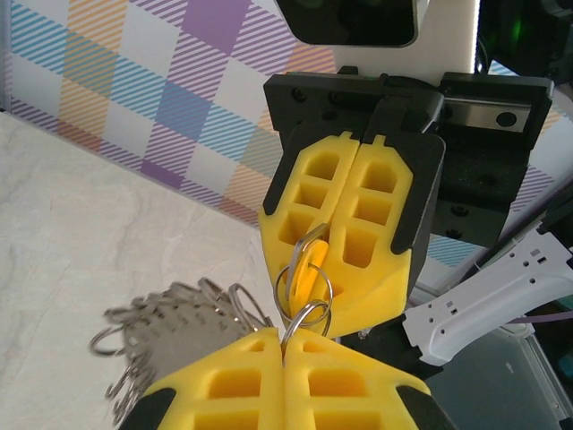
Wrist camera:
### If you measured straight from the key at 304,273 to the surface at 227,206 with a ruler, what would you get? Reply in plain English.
The distance separating the key at 304,273 and the surface at 227,206 is roughly 67.2 cm.

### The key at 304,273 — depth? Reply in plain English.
Seen from the camera, the key at 304,273 lies at a depth of 9.5 cm.

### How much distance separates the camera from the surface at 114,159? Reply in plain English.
From where the picture was taken, the surface at 114,159 is about 72.1 cm away.

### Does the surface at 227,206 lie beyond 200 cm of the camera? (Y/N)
N

